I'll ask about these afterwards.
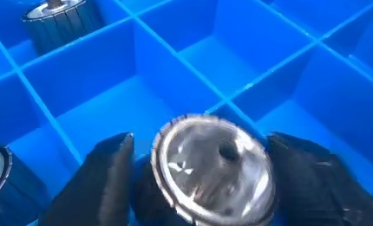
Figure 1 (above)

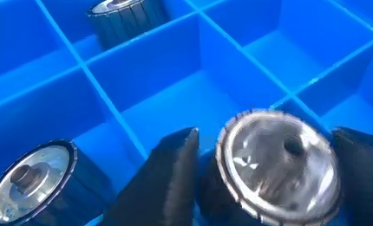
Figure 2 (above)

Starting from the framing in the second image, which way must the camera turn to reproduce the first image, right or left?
right
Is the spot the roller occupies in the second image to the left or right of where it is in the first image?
right
